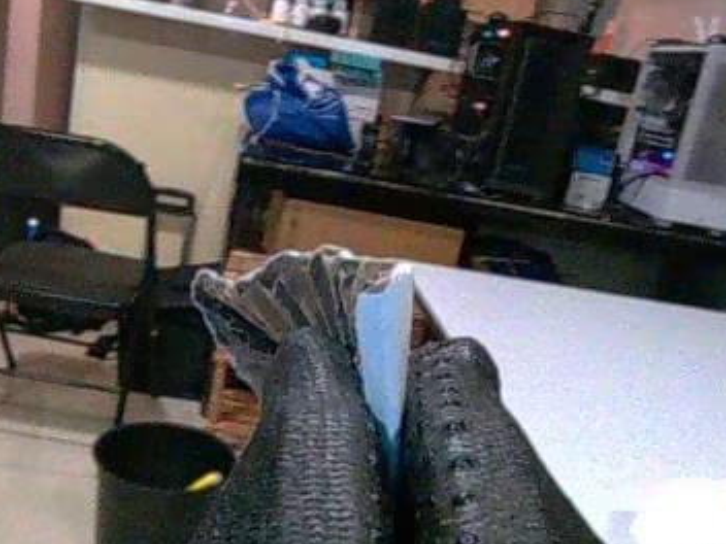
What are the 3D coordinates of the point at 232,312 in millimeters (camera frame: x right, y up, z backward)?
(-18, -5, -111)

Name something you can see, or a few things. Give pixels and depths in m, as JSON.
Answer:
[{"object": "thin silvery wrapper", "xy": [310, 297], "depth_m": 0.101}]

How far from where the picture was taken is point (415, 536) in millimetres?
67

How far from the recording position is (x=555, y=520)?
0.217 ft

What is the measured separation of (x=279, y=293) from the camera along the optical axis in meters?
0.10

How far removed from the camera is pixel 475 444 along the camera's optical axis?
73 millimetres

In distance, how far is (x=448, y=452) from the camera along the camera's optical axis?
7.2cm

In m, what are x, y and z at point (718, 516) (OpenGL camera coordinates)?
(0.192, -0.132, -0.457)

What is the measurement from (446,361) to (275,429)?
26 millimetres

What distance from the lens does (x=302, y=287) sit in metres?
0.10

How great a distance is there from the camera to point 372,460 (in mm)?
70

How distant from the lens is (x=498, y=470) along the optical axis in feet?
0.23
